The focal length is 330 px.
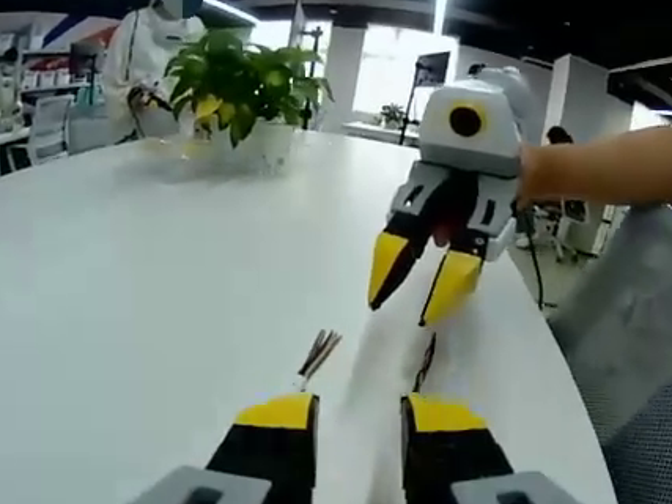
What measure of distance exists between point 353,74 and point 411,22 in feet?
4.43

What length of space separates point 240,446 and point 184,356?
0.16m

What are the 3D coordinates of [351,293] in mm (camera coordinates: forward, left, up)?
(315, -15, -40)

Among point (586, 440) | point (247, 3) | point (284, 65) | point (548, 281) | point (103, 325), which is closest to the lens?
point (586, 440)

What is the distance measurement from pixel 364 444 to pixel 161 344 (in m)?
0.16

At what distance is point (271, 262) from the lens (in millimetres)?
352

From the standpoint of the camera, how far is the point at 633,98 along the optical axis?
3172 millimetres

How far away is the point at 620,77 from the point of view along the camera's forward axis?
10.064 feet

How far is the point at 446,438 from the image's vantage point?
0.257 feet

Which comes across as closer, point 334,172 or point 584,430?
point 584,430

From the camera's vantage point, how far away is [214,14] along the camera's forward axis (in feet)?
14.64

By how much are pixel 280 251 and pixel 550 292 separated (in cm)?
243.2

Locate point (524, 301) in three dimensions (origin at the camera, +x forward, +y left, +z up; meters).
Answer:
(0.335, -0.215, -0.059)

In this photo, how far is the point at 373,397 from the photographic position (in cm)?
19.9

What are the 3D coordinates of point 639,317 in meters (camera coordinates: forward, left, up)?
(0.197, -0.266, -0.061)

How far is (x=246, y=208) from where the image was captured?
501 mm

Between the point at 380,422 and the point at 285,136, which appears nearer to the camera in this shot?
the point at 380,422

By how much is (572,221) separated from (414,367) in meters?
3.40

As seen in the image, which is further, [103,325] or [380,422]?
[103,325]

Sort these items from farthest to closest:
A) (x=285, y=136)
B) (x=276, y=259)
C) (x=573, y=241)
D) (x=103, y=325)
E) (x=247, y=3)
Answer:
(x=247, y=3), (x=573, y=241), (x=285, y=136), (x=276, y=259), (x=103, y=325)

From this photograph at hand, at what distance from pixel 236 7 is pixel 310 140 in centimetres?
512.1

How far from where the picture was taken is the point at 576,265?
8.787 ft

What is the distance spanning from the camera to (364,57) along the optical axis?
190.43 inches
